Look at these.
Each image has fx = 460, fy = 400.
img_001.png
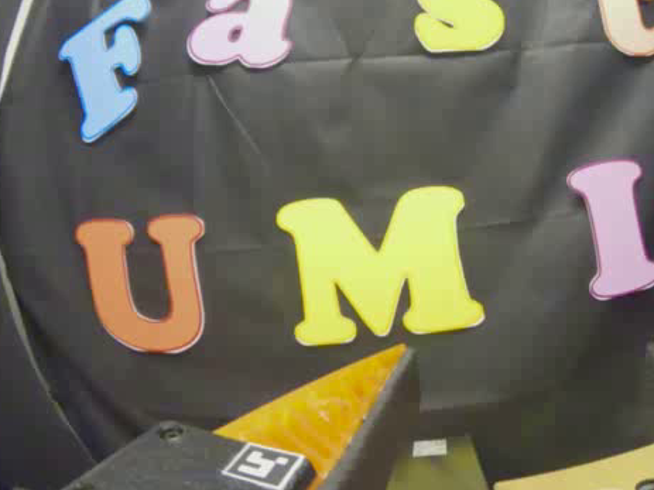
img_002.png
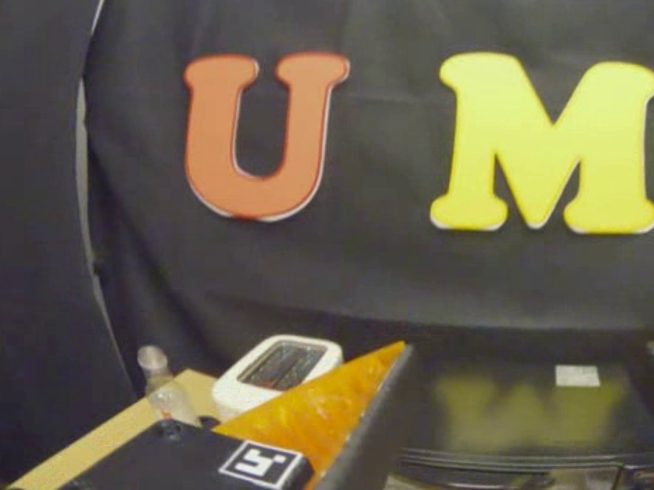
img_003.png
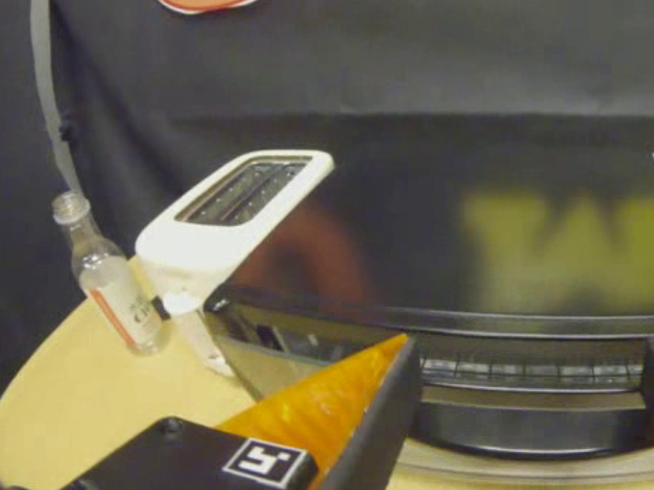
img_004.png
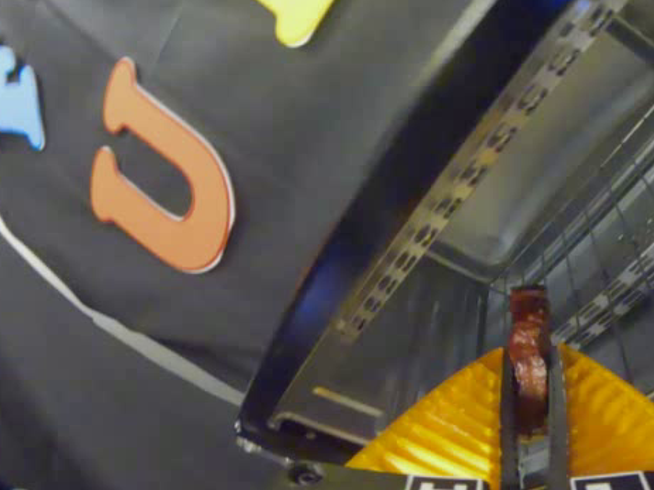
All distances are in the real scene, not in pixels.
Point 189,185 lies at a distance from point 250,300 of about 22 cm.
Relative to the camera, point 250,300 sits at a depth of 75 cm.
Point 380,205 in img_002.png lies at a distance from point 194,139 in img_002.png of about 39 cm.
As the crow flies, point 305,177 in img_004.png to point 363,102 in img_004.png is 14 cm.
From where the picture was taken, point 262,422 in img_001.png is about 11 cm away.
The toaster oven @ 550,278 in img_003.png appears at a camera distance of 18 cm.
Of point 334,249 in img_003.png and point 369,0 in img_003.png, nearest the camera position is point 334,249 in img_003.png.
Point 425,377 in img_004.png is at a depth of 26 cm.
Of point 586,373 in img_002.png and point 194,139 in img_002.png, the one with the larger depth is point 194,139 in img_002.png.
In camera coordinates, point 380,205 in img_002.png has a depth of 72 cm.
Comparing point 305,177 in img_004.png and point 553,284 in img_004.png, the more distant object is point 305,177 in img_004.png.
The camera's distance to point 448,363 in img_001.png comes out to 81 cm.
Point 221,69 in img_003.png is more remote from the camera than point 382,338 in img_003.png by 39 cm.
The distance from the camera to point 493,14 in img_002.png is 61 cm.
